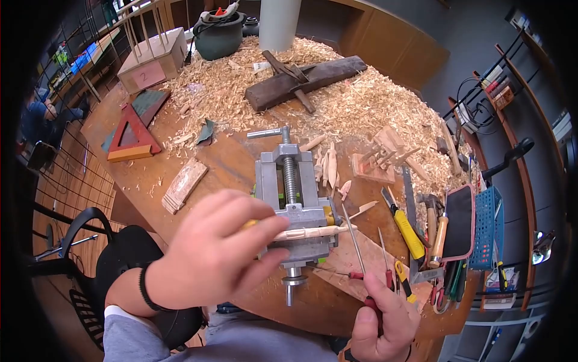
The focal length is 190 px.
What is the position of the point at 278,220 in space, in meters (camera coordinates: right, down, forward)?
(-0.014, 0.034, 0.158)

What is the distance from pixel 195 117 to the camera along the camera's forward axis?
0.376m

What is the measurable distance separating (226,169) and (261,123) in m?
0.129

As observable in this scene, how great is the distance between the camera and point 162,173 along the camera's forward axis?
0.324 meters

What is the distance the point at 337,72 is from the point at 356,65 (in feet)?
0.316

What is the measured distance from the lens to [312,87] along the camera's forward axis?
453mm

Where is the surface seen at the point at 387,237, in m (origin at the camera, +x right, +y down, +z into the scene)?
(0.201, 0.122, 0.358)

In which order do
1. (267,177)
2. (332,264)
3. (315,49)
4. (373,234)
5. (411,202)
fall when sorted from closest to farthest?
(267,177), (332,264), (373,234), (411,202), (315,49)

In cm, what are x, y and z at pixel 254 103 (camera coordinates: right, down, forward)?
(-9.1, -17.2, 37.9)

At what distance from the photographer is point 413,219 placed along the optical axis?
0.370 meters

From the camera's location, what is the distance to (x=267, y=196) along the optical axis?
0.801 feet

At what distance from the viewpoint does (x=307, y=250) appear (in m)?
0.207

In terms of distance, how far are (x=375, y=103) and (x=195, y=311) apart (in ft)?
2.725

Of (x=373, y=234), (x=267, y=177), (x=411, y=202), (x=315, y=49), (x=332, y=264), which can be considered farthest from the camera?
(x=315, y=49)

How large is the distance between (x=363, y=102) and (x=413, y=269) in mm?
437

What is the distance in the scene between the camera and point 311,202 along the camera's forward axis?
0.249 m

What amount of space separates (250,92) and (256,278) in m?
0.376

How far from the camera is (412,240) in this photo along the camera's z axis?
337mm

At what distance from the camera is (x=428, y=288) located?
0.314 metres

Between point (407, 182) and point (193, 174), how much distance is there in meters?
0.494

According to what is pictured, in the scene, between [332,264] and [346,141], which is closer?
[332,264]

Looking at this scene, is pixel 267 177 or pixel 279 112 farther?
pixel 279 112
